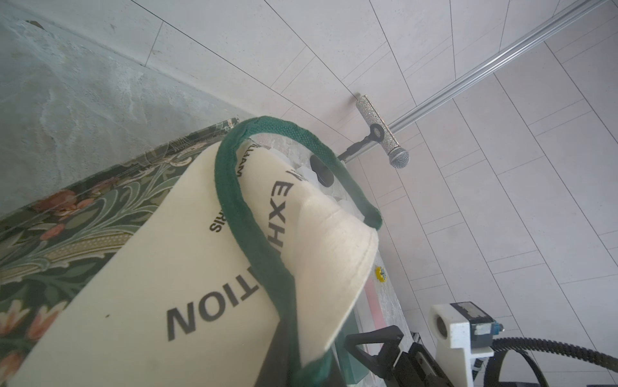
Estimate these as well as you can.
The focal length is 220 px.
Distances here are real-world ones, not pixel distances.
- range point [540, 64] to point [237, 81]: 0.870m
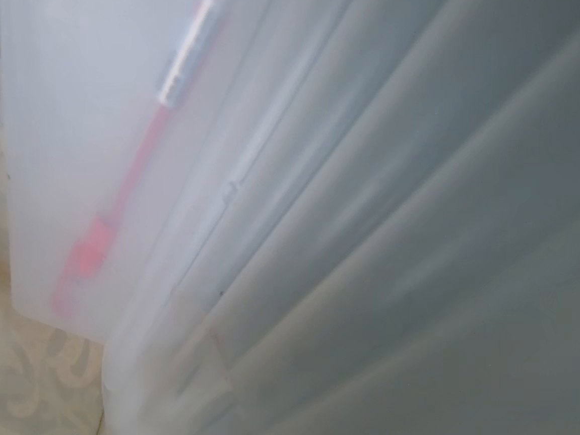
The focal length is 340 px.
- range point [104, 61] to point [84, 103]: 0.014m
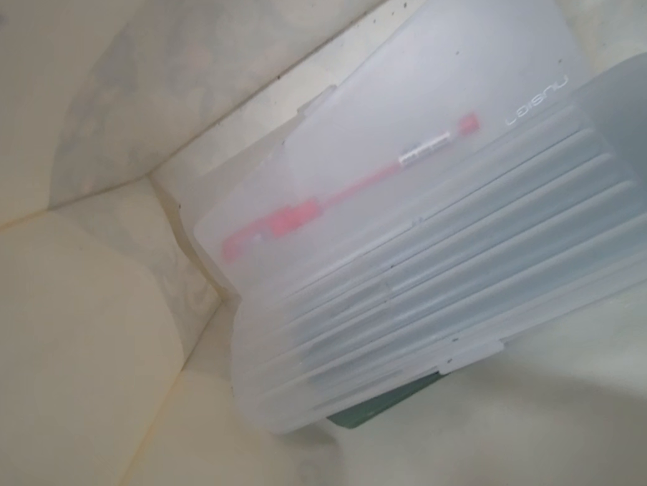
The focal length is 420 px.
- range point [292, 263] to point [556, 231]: 0.122m
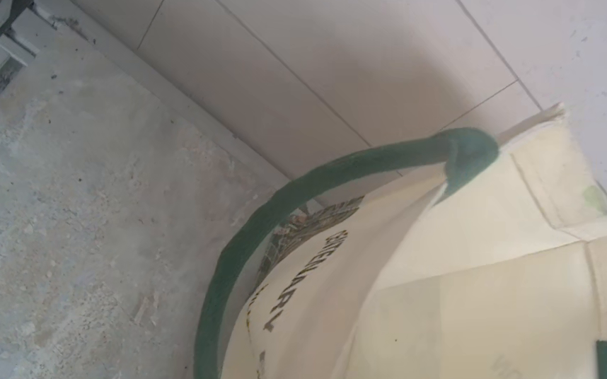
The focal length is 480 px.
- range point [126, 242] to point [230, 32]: 0.164m
